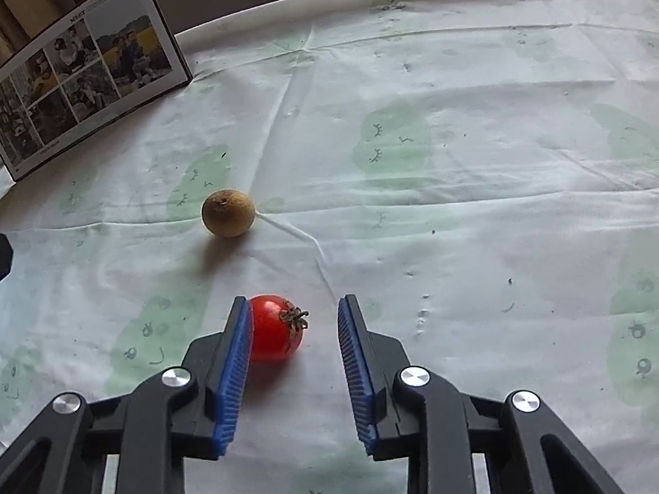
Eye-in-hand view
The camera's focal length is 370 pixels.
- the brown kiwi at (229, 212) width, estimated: 2.9 centimetres
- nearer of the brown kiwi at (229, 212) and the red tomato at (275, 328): the red tomato
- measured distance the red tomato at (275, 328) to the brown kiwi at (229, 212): 7.1 centimetres
